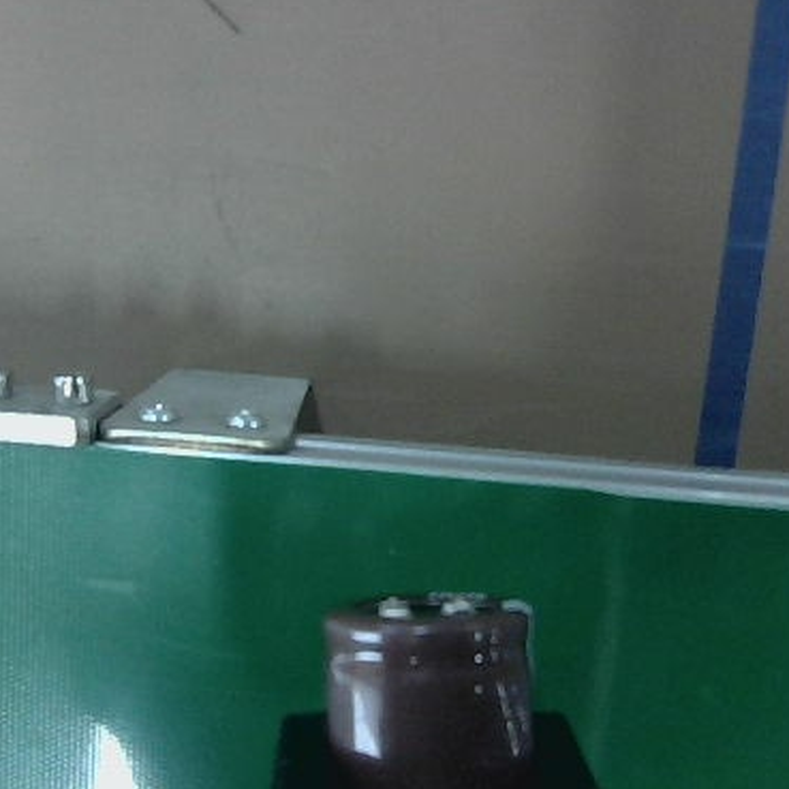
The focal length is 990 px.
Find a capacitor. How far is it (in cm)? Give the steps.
Position in the image: (430, 678)
Edges: (334, 762), (531, 758)
Span in the image = √((531 - 334)² + (762 - 758)²) = 197 px
Actual span ≈ 2.7 cm
Depth = focal length × actual span / span in the image = 990 × 2.7 / 197 = 13.6 cm
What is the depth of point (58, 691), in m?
0.183
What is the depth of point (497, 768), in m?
0.137
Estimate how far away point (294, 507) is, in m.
0.176
